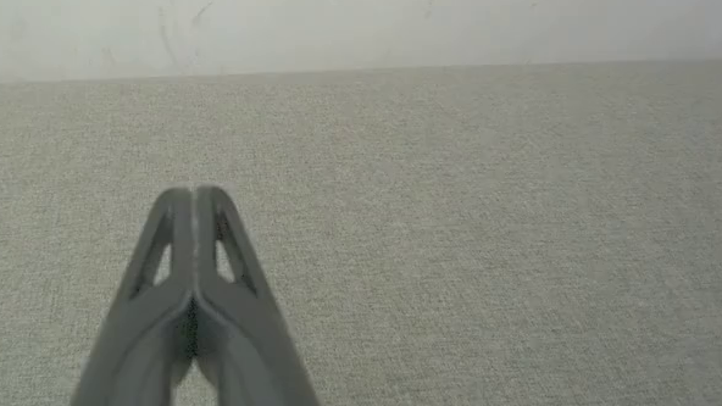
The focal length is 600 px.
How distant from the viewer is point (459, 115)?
16.47 inches

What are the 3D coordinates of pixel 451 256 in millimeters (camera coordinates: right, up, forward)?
(41, -25, 302)

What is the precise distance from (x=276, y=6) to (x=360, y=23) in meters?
0.089

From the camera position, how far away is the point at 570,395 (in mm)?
254

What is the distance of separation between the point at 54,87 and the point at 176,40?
18.0 cm

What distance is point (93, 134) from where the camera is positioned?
1.178 feet

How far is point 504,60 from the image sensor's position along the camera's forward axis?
2.235 feet

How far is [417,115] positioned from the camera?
0.410 meters

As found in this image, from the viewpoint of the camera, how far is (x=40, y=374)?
0.221 m

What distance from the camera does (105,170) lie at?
32.8 cm

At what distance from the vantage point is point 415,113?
16.28 inches

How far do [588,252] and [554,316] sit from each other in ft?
0.158

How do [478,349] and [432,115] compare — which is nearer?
[478,349]

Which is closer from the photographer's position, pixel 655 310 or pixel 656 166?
pixel 655 310

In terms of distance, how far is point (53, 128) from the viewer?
36.2cm

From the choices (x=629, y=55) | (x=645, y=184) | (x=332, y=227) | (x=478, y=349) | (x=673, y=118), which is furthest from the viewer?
(x=629, y=55)

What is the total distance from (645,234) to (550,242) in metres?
0.049

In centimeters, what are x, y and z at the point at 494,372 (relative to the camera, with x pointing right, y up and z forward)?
(5.0, -6.6, 25.6)

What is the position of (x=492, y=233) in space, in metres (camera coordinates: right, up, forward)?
(0.062, -0.014, 0.318)

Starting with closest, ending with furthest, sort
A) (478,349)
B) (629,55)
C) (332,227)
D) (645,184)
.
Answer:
(478,349) → (332,227) → (645,184) → (629,55)

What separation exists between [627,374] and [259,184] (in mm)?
186

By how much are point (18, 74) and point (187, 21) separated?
0.617 ft

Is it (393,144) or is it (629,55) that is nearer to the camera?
(393,144)
